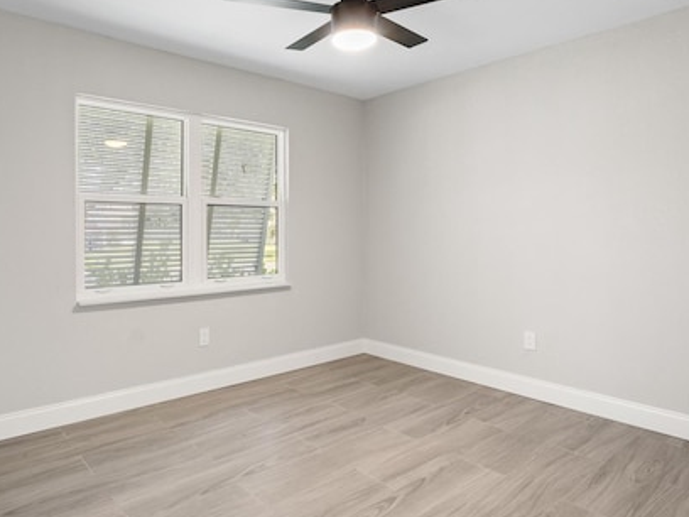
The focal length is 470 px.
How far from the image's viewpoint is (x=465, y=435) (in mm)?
2924

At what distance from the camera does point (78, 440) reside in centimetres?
271

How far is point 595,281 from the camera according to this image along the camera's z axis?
3.34 meters

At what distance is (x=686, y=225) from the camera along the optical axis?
2.95m

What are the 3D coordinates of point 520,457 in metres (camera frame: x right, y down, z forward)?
(0.97, 1.11, 2.65)

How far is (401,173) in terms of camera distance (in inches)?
179

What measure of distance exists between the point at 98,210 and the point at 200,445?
5.71 ft

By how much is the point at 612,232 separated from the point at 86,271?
357 cm

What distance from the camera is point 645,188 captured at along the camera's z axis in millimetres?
3105

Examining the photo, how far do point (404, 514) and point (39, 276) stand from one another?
2.53 m

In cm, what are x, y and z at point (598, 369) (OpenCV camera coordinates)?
(173, 76, 332)

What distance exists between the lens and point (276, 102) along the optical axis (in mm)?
4109

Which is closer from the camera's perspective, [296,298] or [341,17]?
[341,17]

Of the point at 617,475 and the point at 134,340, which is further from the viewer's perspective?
the point at 134,340

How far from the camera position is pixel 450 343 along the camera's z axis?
4179 millimetres

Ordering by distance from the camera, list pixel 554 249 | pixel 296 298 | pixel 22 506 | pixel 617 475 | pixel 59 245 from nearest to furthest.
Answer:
pixel 22 506 → pixel 617 475 → pixel 59 245 → pixel 554 249 → pixel 296 298

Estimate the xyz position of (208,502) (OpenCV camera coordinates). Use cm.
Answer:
(-63, 113, 211)

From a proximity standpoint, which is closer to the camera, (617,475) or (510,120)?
(617,475)

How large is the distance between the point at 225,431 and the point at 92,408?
96cm

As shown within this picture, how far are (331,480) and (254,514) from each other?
1.50 ft

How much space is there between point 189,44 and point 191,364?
2.36 m

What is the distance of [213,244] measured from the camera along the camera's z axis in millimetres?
3858

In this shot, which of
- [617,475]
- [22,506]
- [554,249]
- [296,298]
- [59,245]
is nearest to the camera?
[22,506]
